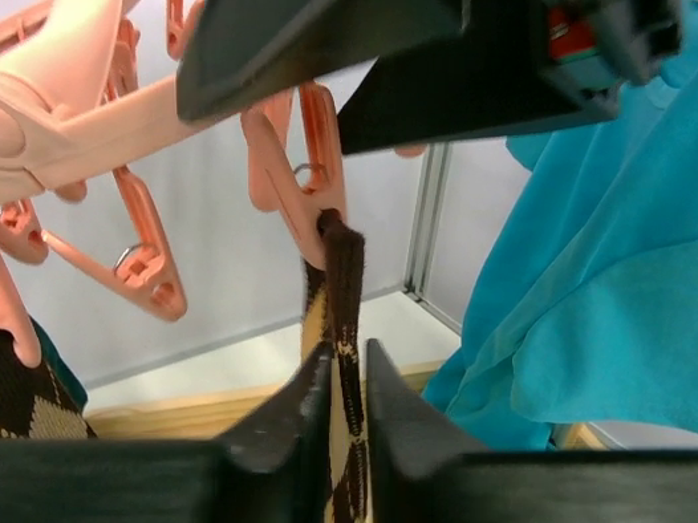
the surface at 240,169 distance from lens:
24.5 inches
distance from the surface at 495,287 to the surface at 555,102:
18.2 inches
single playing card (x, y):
single playing card not visible
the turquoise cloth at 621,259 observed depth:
12.1 inches
